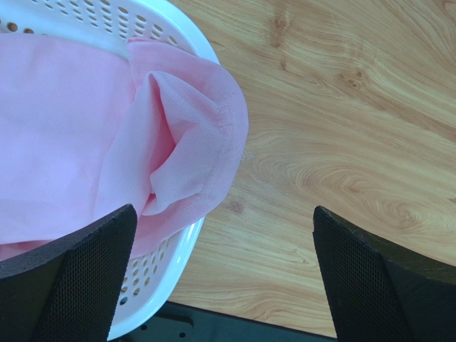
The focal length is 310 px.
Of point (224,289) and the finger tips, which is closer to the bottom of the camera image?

point (224,289)

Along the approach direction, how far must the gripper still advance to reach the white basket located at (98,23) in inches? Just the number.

5.9

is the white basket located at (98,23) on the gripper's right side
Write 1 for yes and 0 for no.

0

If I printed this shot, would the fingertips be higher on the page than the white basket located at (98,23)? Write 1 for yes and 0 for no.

0

